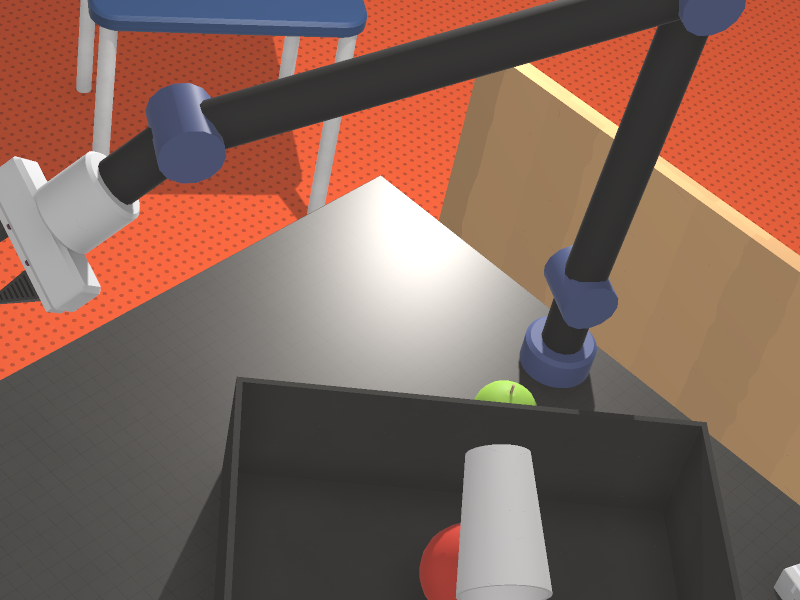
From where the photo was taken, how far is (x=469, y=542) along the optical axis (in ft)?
4.265

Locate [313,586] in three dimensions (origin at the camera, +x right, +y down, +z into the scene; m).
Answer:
(-0.071, 0.236, 1.398)

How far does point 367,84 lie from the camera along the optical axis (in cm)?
129.3

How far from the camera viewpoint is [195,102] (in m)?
1.289

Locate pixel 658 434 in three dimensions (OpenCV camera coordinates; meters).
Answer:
(0.220, 0.114, 1.446)

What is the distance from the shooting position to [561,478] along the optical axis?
1.484 m

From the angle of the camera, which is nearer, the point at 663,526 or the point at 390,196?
the point at 663,526

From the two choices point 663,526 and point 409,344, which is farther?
point 409,344

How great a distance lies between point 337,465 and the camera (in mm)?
1464

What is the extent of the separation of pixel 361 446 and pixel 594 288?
258 mm

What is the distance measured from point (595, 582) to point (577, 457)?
0.352 feet

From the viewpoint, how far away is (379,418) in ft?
4.664

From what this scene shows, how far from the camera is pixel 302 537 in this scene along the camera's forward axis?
1.431 meters

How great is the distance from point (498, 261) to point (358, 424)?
549 mm

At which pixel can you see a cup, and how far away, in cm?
(501, 528), 129.2 cm

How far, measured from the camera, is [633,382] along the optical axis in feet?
5.355

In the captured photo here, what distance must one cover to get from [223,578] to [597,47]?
247.5cm
